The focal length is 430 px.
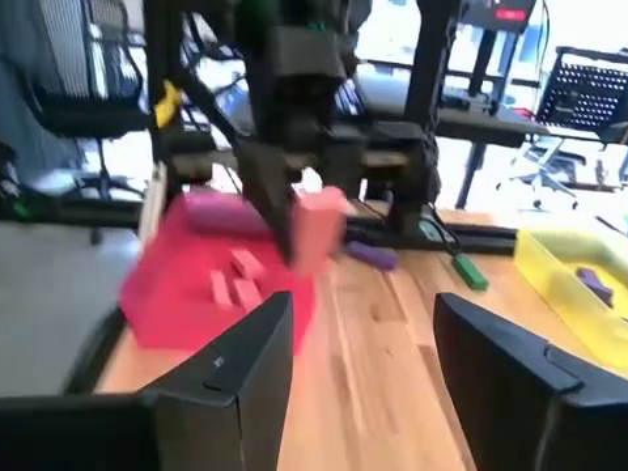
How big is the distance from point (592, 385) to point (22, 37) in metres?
2.828

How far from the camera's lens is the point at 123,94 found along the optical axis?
7.740 ft

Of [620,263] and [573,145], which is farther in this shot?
[573,145]

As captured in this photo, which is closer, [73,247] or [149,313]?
[149,313]

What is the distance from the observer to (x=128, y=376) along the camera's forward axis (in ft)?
1.305

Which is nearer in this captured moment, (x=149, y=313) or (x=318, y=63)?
(x=318, y=63)

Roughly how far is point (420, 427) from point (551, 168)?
368.5 centimetres

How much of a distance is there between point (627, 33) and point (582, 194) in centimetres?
122.2

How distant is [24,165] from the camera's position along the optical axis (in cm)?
245.4

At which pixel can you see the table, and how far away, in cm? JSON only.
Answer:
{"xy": [385, 353], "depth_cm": 46.2}

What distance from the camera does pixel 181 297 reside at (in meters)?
0.506

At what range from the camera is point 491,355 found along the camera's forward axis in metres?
0.076

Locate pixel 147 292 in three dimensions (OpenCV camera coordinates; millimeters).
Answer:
(-183, 63, 476)

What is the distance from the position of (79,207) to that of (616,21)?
3.749 m

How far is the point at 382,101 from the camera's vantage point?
1.054 metres

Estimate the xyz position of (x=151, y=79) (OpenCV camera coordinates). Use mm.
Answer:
(-199, -192, 530)

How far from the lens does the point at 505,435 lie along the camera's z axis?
0.072 meters

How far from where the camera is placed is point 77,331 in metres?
1.585
